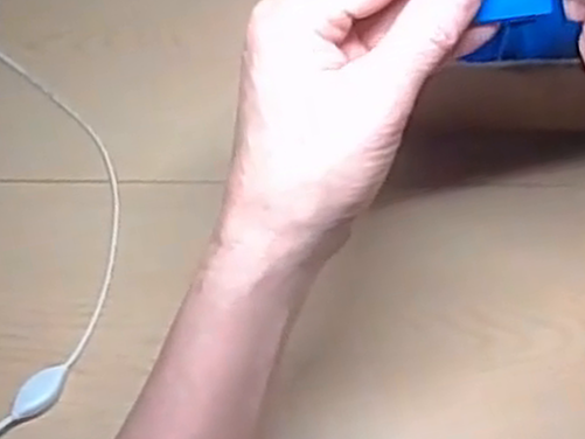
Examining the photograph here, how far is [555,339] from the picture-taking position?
1.664 ft

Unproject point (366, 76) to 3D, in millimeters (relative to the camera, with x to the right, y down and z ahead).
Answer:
(26, -51, 328)

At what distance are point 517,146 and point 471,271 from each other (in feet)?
0.267

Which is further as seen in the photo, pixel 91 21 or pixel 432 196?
pixel 91 21

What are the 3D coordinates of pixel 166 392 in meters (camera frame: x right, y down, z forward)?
(-0.046, 0.063, 0.336)

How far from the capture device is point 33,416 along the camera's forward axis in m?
0.487

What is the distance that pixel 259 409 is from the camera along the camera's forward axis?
0.350m

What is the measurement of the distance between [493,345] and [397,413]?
0.067 meters

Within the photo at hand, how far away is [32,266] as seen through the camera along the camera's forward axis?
0.540 metres

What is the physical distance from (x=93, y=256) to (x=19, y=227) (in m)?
0.051

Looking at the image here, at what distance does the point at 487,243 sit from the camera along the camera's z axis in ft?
1.748

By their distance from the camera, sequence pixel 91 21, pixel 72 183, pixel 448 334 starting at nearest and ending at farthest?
pixel 448 334
pixel 72 183
pixel 91 21

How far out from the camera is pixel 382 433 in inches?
18.94

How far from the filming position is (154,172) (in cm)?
57.0

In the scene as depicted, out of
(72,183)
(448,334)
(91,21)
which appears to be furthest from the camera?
(91,21)

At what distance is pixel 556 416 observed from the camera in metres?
0.485

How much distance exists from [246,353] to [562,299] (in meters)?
0.249

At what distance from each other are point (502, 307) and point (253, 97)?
0.246m

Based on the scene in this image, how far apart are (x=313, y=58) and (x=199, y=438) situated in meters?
0.142

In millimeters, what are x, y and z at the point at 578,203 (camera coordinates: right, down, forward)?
(168, -9, 544)

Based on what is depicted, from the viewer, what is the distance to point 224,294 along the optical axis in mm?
330

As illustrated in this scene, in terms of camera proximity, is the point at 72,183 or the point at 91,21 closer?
the point at 72,183

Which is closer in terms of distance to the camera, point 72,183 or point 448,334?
point 448,334
